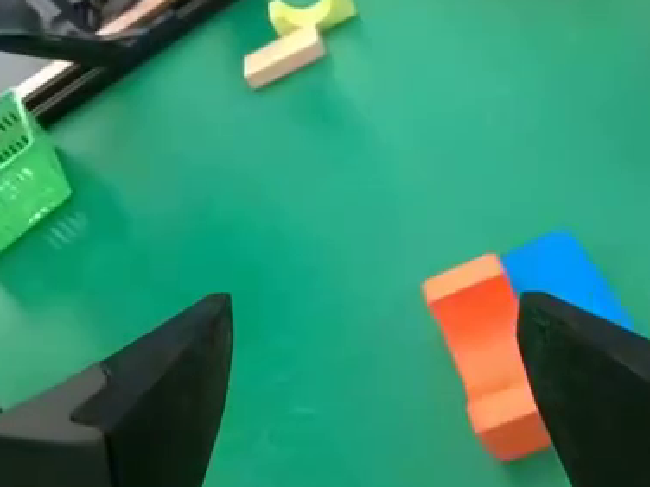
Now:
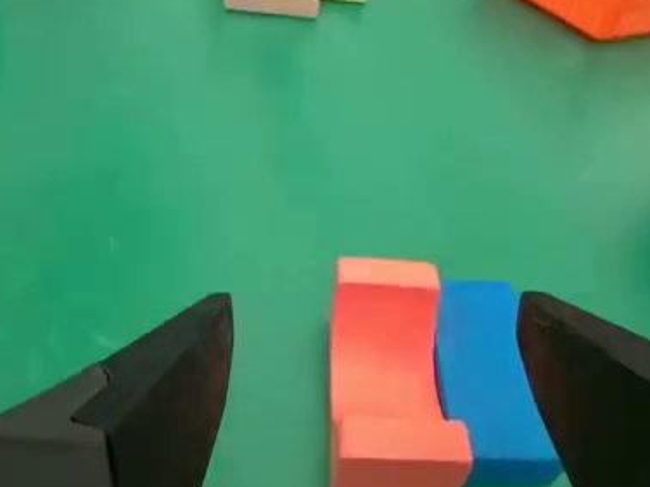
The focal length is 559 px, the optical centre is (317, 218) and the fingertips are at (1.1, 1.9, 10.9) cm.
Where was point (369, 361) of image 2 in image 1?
[480, 346]
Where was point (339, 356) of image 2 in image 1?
[457, 352]
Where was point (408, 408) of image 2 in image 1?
[518, 376]
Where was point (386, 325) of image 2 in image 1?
[478, 318]
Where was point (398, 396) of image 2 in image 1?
[509, 368]
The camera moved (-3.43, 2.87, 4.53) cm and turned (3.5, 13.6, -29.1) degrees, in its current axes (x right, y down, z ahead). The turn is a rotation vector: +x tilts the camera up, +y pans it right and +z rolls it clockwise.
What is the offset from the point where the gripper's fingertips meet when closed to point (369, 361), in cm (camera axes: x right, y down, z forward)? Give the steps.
Match in image 1: (480, 346)
Lens distortion: small
With the camera's turn undone = (480, 346) rotated by (-3.5, -13.6, 29.1) degrees = (260, 408)
Disparity in x = 260 − 369 = -109 px
Pixels from centre = 260 − 317 = -57 px
Depth = (focal length × move right − pixels from centre × move ahead) ÷ disparity = (559 × (-3.43) − (-57) × 4.53) ÷ (-109) = (-1917.37 − (-258.21)) ÷ (-109) = -1659.16 ÷ (-109) = 15.2 cm
Right of the camera = (x − centre x) × depth ÷ focal length = (369 − 317) × 15.2 ÷ 559 = 1.4 cm
Down from the camera = (y − centre y) × depth ÷ focal length = (361 − 218) × 15.2 ÷ 559 = 3.9 cm
Offset = (right, down, depth) − fingertips = (1.4, 3.9, 15.2) − (1.1, 1.9, 10.9) = (0.3, 2.0, 4.3) cm
Would closing now pinch that exact spot? no
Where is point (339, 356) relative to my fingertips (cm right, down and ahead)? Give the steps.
Match in image 1: (457, 352)
Lens distortion: small
With the camera's turn undone = (457, 352) rotated by (-3.5, -13.6, 29.1) degrees = (237, 404)
Disparity in x = 237 − 339 = -102 px
Pixels from centre = 237 − 317 = -80 px
Depth = (focal length × move right − pixels from centre × move ahead) ÷ disparity = (559 × (-3.43) − (-80) × 4.53) ÷ (-102) = (-1917.37 − (-362.4)) ÷ (-102) = -1554.97 ÷ (-102) = 15.2 cm
Right of the camera = (x − centre x) × depth ÷ focal length = (339 − 317) × 15.2 ÷ 559 = 0.6 cm
Down from the camera = (y − centre y) × depth ÷ focal length = (356 − 218) × 15.2 ÷ 559 = 3.8 cm
Offset = (right, down, depth) − fingertips = (0.6, 3.8, 15.2) − (1.1, 1.9, 10.9) = (-0.5, 1.9, 4.3) cm
Would closing now pinch that exact spot? no
